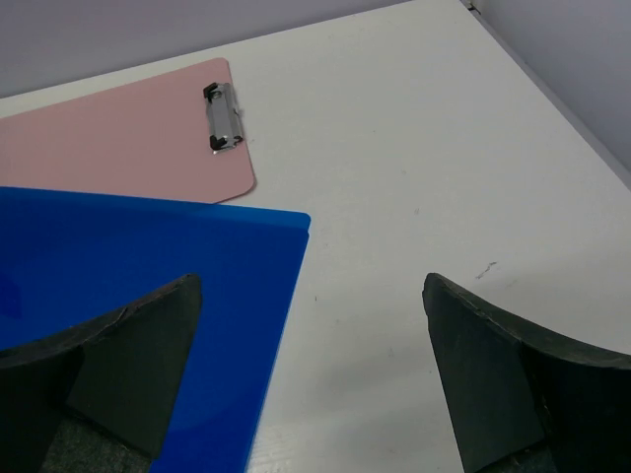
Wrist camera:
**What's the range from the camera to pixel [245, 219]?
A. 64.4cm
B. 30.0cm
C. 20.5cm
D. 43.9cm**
B

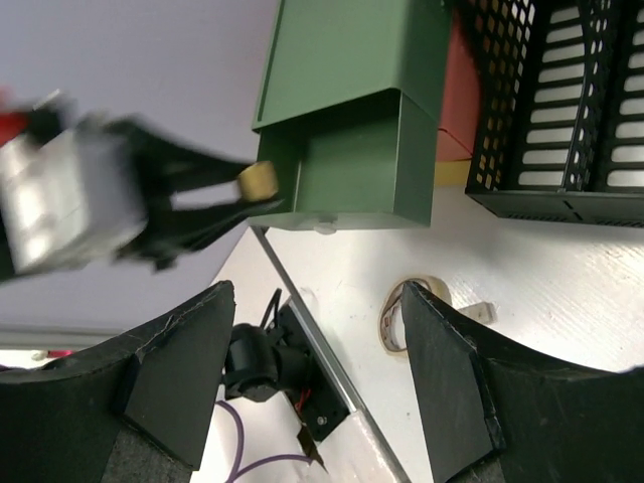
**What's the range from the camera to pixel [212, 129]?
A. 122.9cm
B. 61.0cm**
B

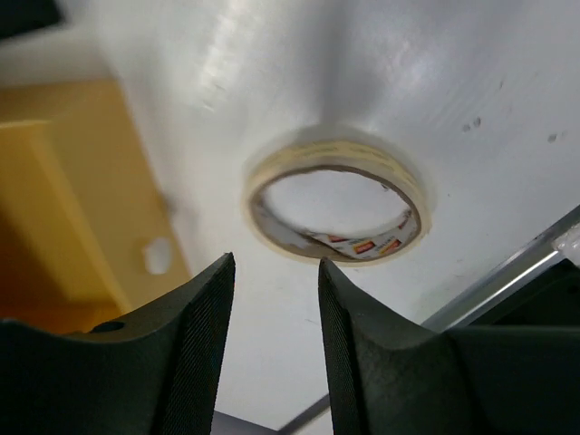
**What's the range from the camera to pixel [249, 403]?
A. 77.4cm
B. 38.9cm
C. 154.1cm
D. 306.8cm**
B

